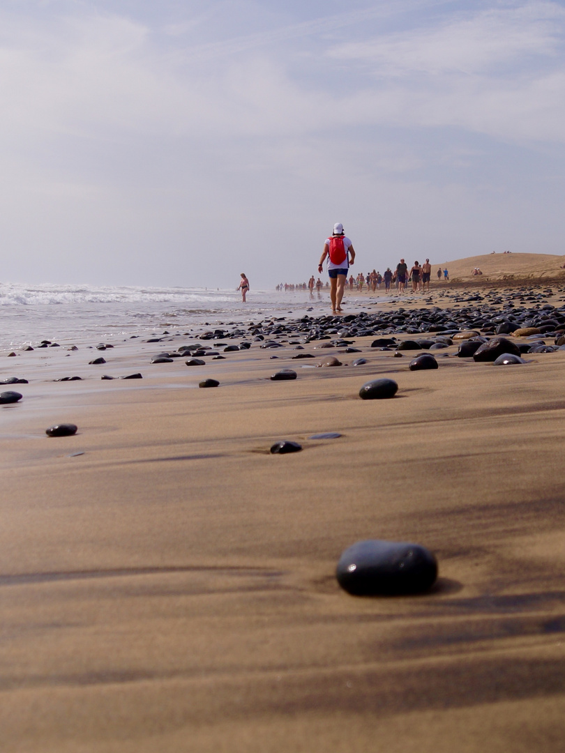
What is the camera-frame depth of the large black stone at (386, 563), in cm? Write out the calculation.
Opposite edges: (336, 568), (437, 568)
True size across the view ~ 16.4 cm
Apparent size = 437 - 336 = 101 px
Focal length ~ 720 px
Depth = focal length * true size / apparent size = 720 * 16.4 / 101 = 116.9 cm
